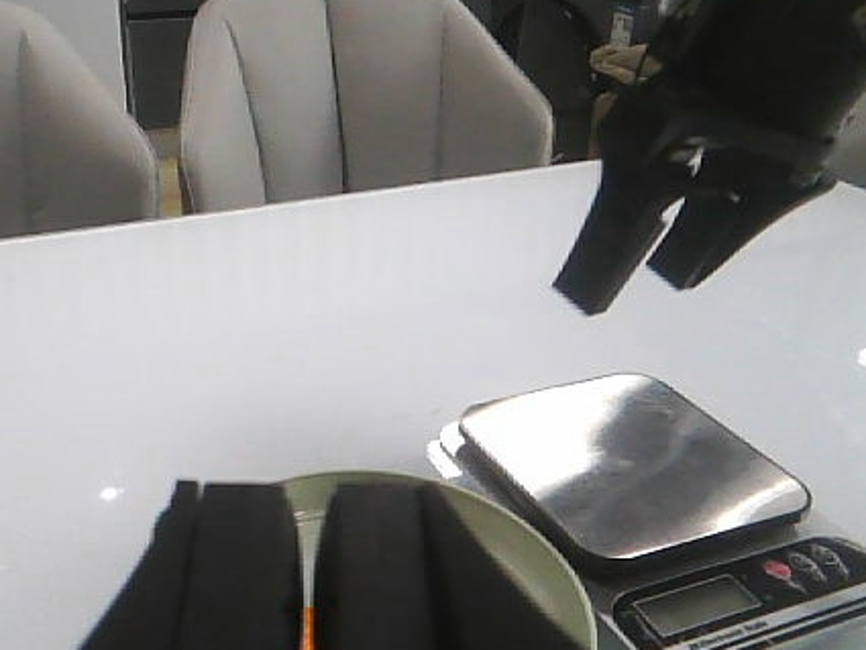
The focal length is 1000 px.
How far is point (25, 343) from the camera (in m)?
0.73
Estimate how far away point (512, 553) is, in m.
0.49
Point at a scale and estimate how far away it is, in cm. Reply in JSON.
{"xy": [691, 551], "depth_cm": 47.2}
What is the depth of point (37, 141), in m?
1.15
